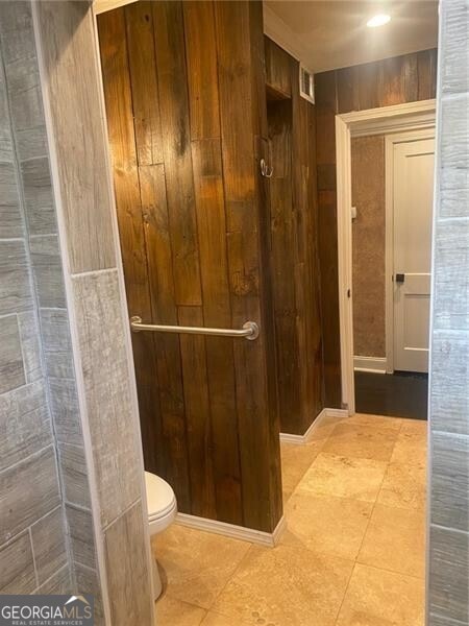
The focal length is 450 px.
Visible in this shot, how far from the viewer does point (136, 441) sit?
1.13m

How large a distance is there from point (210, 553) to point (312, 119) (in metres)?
2.63

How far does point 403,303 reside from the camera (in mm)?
4047

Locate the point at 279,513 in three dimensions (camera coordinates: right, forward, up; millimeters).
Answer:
(210, 2092, -929)

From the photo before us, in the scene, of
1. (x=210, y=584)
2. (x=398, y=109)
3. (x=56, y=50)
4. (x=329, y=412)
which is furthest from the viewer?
(x=329, y=412)

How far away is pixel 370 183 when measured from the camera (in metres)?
4.00

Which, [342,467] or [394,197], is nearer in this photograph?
[342,467]

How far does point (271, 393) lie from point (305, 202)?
144cm

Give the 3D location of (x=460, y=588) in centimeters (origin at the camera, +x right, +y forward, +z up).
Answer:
(38, 76, -46)

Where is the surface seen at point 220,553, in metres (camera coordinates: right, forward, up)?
(-0.06, 2.00, -1.06)

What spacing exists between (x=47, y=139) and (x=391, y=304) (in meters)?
3.67

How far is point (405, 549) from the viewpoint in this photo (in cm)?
196

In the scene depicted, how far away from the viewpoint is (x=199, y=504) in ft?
7.10

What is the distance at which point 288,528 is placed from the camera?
2.14 meters

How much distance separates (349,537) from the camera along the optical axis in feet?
6.75

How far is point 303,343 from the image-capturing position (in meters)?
2.93

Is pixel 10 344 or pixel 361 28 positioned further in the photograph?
pixel 361 28

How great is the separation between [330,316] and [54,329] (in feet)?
8.21

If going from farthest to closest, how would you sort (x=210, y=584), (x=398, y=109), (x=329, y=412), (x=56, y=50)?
(x=329, y=412)
(x=398, y=109)
(x=210, y=584)
(x=56, y=50)

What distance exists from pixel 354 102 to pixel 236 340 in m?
1.97

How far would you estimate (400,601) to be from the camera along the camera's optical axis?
1.69 meters

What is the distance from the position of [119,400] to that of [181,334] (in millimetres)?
965

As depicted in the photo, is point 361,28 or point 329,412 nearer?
point 361,28
